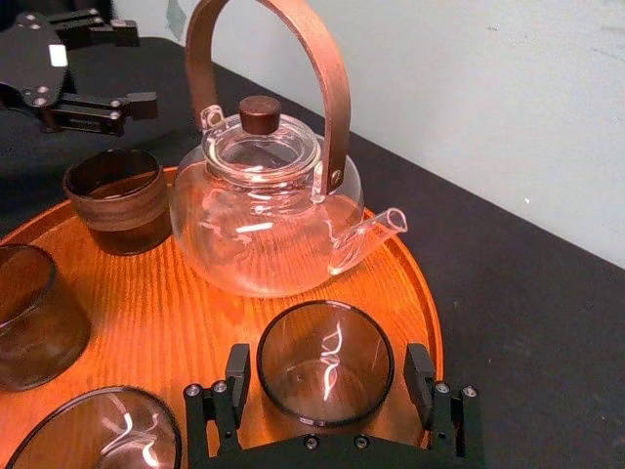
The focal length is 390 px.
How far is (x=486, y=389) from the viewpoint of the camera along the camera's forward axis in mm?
238

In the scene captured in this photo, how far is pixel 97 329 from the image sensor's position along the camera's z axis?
0.258 metres

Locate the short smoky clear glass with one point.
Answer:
[324, 361]

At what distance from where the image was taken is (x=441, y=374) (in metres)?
0.226

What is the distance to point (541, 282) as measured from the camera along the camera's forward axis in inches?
11.93

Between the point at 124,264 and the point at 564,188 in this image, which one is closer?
the point at 124,264

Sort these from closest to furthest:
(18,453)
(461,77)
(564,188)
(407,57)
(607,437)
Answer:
(18,453) < (607,437) < (564,188) < (461,77) < (407,57)

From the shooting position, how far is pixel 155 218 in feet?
0.985

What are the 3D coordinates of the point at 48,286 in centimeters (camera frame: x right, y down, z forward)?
(-14.6, 2.5, 20.8)

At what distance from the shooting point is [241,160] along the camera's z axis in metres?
0.248

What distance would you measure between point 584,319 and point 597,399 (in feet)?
0.209

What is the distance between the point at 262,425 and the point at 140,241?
0.173 metres

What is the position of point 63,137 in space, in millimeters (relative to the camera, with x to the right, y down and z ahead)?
(-295, -121, 448)

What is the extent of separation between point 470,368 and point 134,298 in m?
0.237

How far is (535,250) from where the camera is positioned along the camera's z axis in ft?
1.083

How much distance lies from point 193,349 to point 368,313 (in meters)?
0.121

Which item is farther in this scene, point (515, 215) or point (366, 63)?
point (366, 63)

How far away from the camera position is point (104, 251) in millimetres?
308
